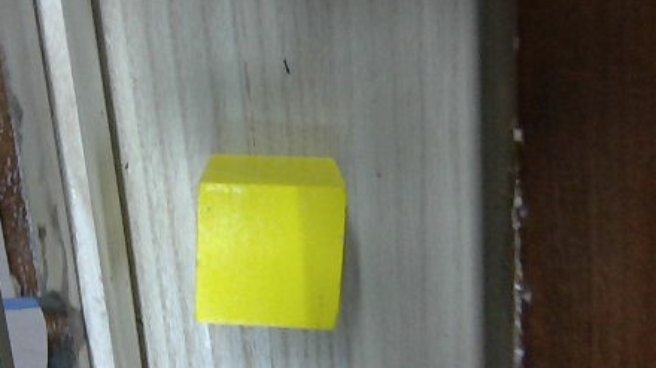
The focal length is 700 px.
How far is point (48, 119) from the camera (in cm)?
22.7
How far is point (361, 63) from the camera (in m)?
0.26
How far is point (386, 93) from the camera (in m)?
0.26
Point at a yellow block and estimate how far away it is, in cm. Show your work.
Location: (270, 234)
Endpoints: (196, 238), (341, 244)
Size in pixels = sqrt((341 - 196)^2 + (244 - 238)^2) = 145 px
True size: about 4.9 cm
Depth = focal length * true size / size in pixels = 700 * 4.9 / 145 = 23.7 cm
